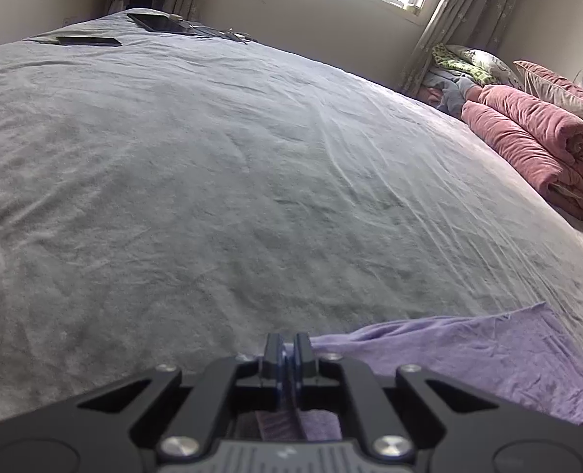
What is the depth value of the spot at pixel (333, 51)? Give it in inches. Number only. 87.8
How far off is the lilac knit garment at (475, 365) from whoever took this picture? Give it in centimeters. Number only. 22.9
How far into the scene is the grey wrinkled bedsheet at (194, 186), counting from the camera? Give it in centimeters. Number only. 30.8
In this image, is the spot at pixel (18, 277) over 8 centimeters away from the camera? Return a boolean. True
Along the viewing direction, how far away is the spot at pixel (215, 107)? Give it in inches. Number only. 19.5
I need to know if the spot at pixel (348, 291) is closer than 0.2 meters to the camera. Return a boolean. False
